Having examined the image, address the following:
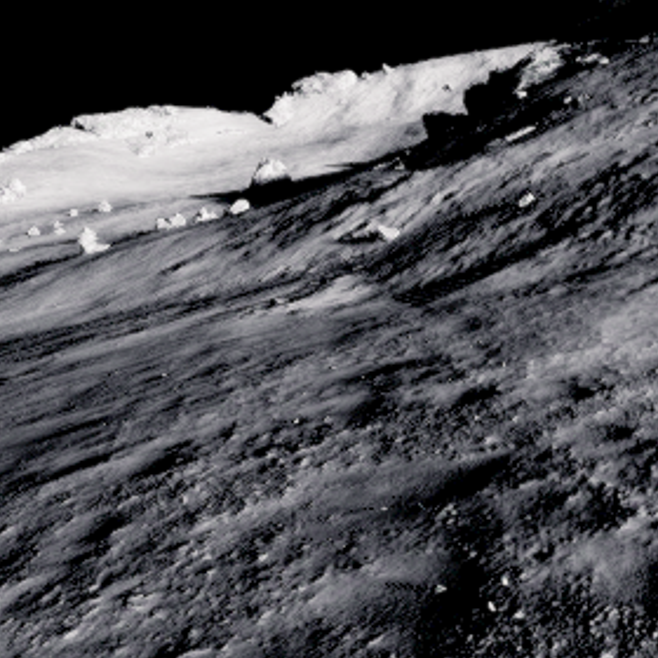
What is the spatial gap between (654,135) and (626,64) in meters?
22.8

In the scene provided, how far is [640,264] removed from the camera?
13870mm

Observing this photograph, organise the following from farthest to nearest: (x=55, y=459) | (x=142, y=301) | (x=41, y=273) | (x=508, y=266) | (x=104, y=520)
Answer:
(x=41, y=273) > (x=142, y=301) > (x=508, y=266) > (x=55, y=459) > (x=104, y=520)

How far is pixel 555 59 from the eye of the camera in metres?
55.4

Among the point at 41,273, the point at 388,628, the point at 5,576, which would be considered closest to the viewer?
the point at 388,628

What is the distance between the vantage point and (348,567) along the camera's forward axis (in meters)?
4.83

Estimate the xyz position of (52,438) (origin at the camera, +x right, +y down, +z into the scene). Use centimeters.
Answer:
(-342, 128, 950)

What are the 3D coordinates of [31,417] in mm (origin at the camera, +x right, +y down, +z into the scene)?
(-4340, 1210, 11133)

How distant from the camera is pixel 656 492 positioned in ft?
16.5

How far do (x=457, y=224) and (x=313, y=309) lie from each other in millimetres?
7906

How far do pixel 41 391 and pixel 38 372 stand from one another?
231cm

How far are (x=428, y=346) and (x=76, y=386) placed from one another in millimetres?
6056

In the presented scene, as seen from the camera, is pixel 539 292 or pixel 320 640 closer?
pixel 320 640

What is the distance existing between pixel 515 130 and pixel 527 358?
34435 mm

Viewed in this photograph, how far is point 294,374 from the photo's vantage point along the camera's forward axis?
10427 mm

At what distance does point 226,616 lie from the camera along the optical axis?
452 cm

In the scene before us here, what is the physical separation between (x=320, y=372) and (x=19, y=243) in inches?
2785

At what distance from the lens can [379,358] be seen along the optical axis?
10.6 metres

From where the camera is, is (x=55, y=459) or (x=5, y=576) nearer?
(x=5, y=576)

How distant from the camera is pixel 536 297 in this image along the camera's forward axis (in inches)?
510

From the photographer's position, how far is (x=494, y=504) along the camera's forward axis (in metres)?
5.34

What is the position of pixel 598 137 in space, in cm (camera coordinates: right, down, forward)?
(1064, -770, 2930)

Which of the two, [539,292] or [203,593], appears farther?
[539,292]
